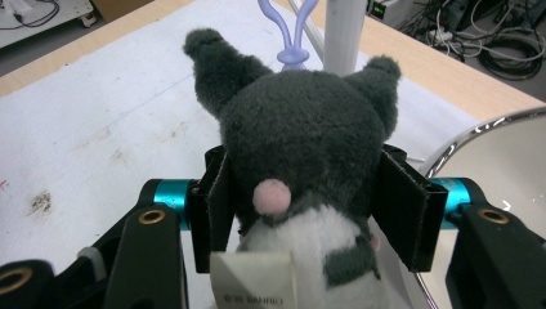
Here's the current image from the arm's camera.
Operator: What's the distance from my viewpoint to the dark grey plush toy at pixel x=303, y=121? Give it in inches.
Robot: Roughly 2.8 inches
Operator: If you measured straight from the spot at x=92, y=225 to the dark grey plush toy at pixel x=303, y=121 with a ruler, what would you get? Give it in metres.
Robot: Roughly 0.231 metres
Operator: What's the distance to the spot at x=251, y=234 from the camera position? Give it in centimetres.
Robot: Roughly 7.2 centimetres
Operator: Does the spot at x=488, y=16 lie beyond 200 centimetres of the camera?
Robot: No
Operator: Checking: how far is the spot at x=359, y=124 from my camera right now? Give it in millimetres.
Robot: Roughly 75 millimetres
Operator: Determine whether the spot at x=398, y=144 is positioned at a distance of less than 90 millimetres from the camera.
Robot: No
